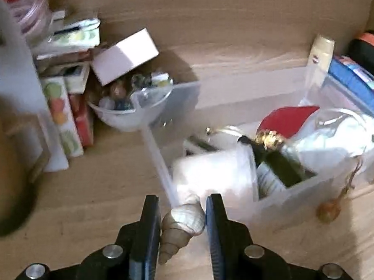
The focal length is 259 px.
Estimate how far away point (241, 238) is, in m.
0.09
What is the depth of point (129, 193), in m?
0.25
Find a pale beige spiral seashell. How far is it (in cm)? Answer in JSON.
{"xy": [181, 229], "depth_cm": 11.5}
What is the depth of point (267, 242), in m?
0.21
